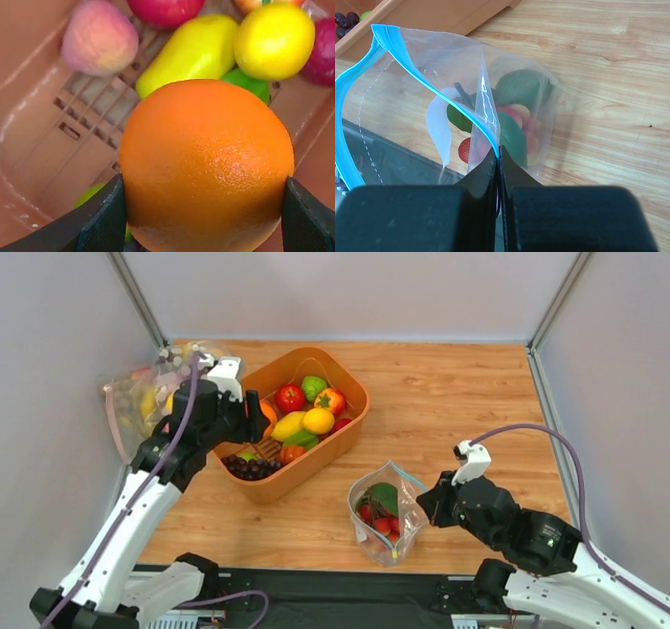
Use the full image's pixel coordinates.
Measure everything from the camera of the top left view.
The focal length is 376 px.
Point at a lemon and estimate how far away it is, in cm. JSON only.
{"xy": [275, 42], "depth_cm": 30.7}
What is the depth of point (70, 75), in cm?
36.1
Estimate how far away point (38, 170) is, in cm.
34.5
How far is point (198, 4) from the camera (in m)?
0.35
